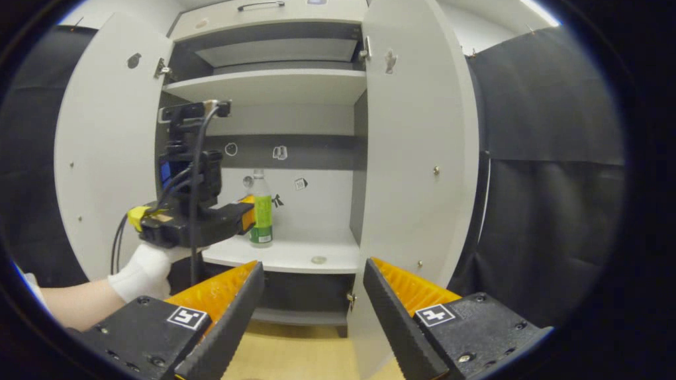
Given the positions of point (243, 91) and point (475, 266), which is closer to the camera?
point (243, 91)

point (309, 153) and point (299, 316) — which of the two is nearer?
point (299, 316)

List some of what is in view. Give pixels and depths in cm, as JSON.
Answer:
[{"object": "small round disc", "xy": [318, 260], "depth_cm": 47.1}, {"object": "bottle", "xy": [261, 216], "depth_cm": 49.5}]

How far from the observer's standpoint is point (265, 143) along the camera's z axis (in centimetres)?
65.2

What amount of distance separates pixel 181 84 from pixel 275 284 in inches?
28.78

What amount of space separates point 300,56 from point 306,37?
15.1 centimetres

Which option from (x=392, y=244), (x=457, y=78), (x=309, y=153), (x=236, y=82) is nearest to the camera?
(x=457, y=78)

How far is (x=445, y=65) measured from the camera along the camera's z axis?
13.0 centimetres

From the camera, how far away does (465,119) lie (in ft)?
0.417

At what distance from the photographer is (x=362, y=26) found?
0.341 meters

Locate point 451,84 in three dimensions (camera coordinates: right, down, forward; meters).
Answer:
(0.095, -0.092, 0.132)

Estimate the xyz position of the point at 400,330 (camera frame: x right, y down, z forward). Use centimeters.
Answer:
(3.3, 7.5, 7.6)

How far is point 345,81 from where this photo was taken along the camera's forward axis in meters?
0.418

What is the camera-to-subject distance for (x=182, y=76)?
380 millimetres

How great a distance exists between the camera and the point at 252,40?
401 millimetres

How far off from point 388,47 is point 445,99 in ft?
0.570

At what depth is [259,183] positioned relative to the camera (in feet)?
1.856

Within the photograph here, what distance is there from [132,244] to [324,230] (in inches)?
22.39
